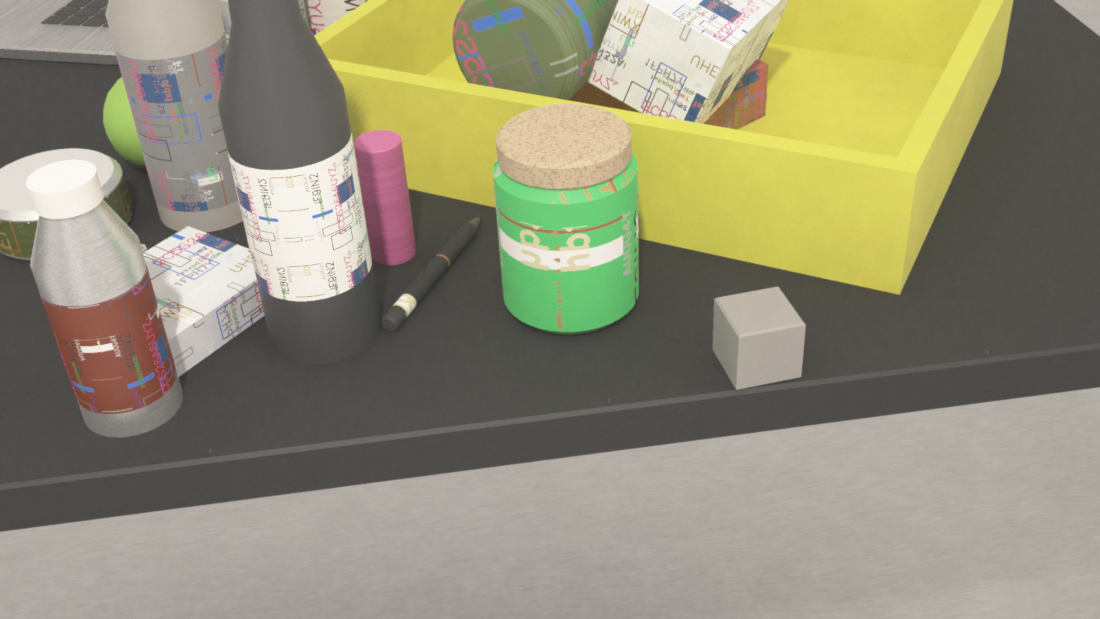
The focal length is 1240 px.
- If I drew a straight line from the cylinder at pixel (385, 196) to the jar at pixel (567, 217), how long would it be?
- 133mm
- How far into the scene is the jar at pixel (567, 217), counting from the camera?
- 609mm
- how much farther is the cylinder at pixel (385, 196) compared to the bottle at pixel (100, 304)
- 130mm
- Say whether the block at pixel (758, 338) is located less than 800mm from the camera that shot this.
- yes
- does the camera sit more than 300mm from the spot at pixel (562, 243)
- yes
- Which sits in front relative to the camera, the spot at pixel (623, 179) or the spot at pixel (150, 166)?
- the spot at pixel (623, 179)
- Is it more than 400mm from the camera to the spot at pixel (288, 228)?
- yes
